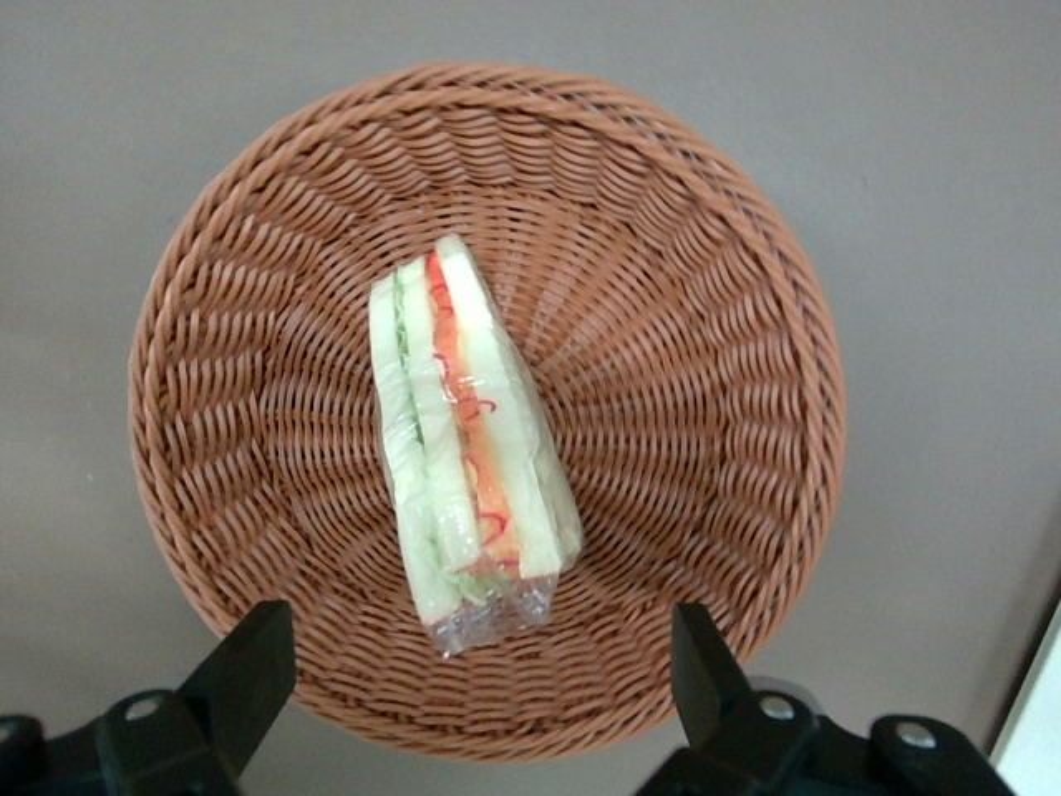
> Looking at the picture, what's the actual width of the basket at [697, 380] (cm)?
28.9 cm
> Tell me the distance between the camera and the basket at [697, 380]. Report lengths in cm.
29.5 cm
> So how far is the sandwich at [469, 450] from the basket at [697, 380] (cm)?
12.9 cm
